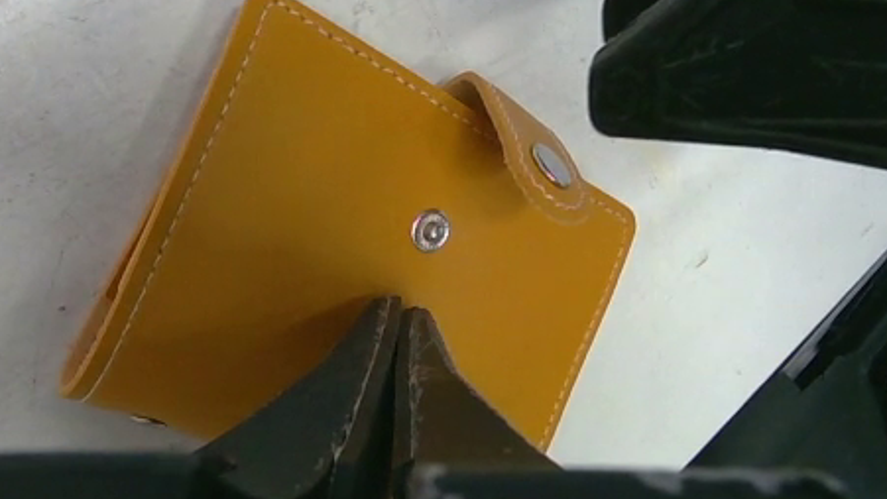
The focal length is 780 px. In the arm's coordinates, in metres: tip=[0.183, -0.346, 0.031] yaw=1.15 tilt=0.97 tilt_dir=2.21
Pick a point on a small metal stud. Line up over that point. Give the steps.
Small metal stud: pixel (431, 230)
Where the gripper would land: (354, 309)
Error right in the picture ~ 0.009 m
Error up in the picture ~ 0.017 m
Picture right, in the arm's axes = (cos(yaw), sin(yaw)) = (cos(1.15), sin(1.15)) = (0.408, 0.913)
Picture up, in the arm's axes = (-sin(yaw), cos(yaw)) = (-0.913, 0.408)
Move = error right * picture right + error up * picture up = 0.009 * (0.408, 0.913) + 0.017 * (-0.913, 0.408) = (-0.012, 0.015) m
Goal = tip + move = (0.183, -0.346) + (-0.012, 0.015) = (0.171, -0.331) m
Distance to move = sqrt((-0.012)**2 + 0.015**2) = 0.019 m
Already lined up (within 0.02 m)? 0.019 < 0.02, so yes
